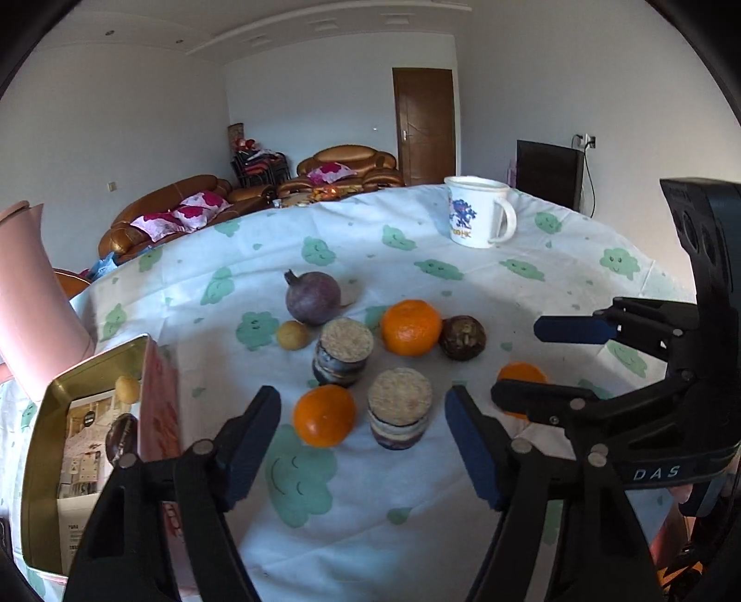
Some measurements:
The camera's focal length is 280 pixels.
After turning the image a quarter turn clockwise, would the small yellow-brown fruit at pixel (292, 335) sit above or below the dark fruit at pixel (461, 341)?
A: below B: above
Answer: B: above
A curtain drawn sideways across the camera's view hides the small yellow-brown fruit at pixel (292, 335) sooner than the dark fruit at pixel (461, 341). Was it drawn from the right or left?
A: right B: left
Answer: B: left
